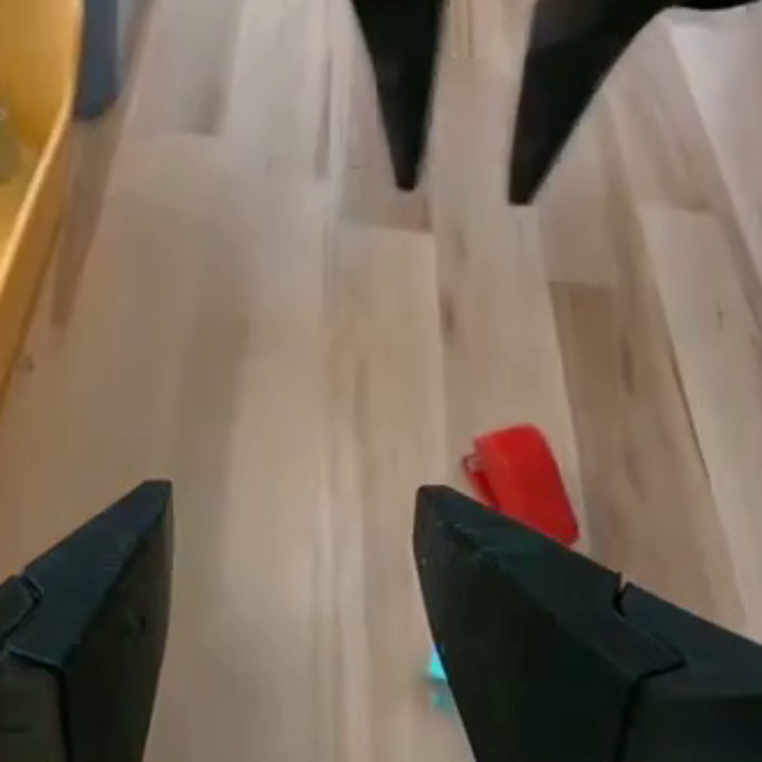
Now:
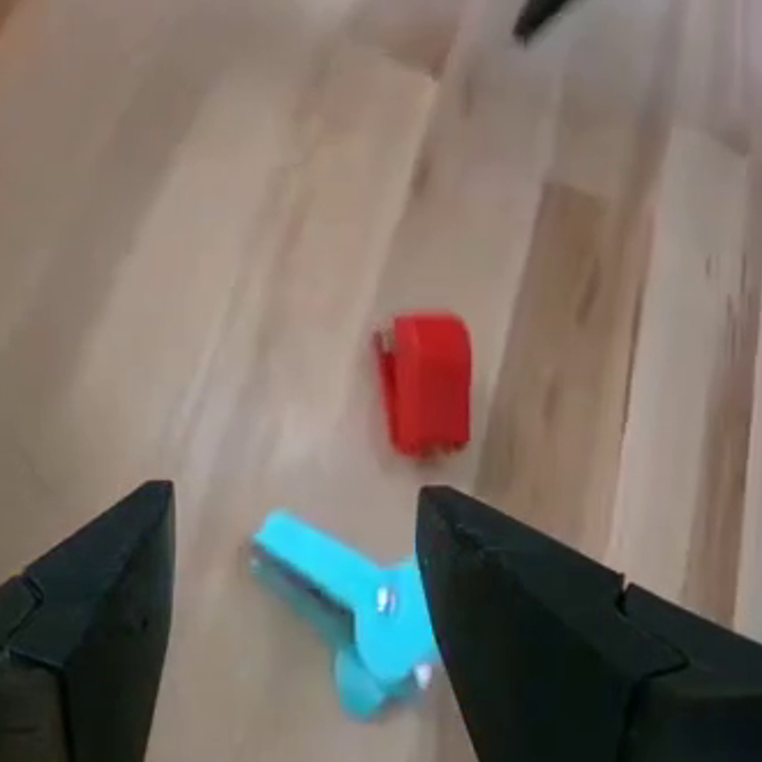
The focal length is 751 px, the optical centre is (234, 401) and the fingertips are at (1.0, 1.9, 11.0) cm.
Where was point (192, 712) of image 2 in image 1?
out of view
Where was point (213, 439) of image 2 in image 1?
[357, 587]
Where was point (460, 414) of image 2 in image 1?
[563, 508]
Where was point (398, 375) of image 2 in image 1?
[494, 488]
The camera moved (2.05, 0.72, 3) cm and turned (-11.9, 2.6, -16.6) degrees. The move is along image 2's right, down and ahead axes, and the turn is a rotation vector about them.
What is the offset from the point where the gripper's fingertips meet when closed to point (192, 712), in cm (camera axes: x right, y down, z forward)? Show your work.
In image 1: out of view, so can't triangulate
Estimated depth ≈ 17.7 cm
Right of the camera = (x - centre x) × depth / focal length = (192 - 234) × 17.7 / 751 = -1.0 cm
Down from the camera = (y - centre y) × depth / focal length = (712 - 401) × 17.7 / 751 = 7.3 cm
From the fingertips = (right, down, depth) - fingertips = (-1.0, 7.3, 17.7) - (1.0, 1.9, 11.0) = (-2.0, 5.4, 6.7) cm
Is that point where the fingertips would close? no
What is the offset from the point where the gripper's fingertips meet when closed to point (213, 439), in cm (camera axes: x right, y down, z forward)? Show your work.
In image 1: (357, 587)
Lens distortion: small
Corrected for the turn = (357, 587) rotated by (11.9, -2.6, 16.6) degrees = (285, 450)
Shift in x = 285 - 213 = 72 px
Pixels from centre = 285 - 234 = 51 px
Depth = (focal length × move right - pixels from centre × move ahead) / shift = (751 × 2.05 - 51 × 3) / 72 = (1539.55 - 153) / 72 = 1386.55 / 72 = 19.3 cm
Right of the camera = (x - centre x) × depth / focal length = (213 - 234) × 19.3 / 751 = -0.5 cm
Down from the camera = (y - centre y) × depth / focal length = (439 - 401) × 19.3 / 751 = 1.0 cm
From the fingertips = (right, down, depth) - fingertips = (-0.5, 1.0, 19.3) - (1.0, 1.9, 11.0) = (-1.5, -0.9, 8.3) cm
Is that point where the fingertips would close? no
